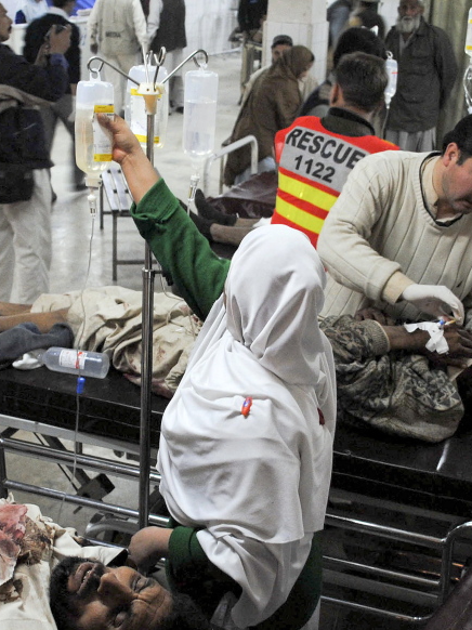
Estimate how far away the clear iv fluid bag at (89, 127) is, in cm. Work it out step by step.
Edge pixels: (94, 79), (94, 175)
Real size ≈ 31.1 cm
Size in pixels = 175 − 79 = 96 px
Focal length ≈ 900 px
Depth = focal length × real size ÷ size in pixels = 900 × 31.1 ÷ 96 = 291.6 cm
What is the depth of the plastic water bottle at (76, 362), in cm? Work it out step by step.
Edge pixels: (42, 357), (109, 367)
Real size ≈ 25.5 cm
Size in pixels = √((109 − 42)² + (367 − 357)²) = 68 px
Depth = focal length × real size ÷ size in pixels = 900 × 25.5 ÷ 68 = 337.5 cm
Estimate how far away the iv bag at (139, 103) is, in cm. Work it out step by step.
Edge pixels: (143, 64), (143, 148)
Real size ≈ 28.7 cm
Size in pixels = 148 − 64 = 84 px
Depth = focal length × real size ÷ size in pixels = 900 × 28.7 ÷ 84 = 307.5 cm
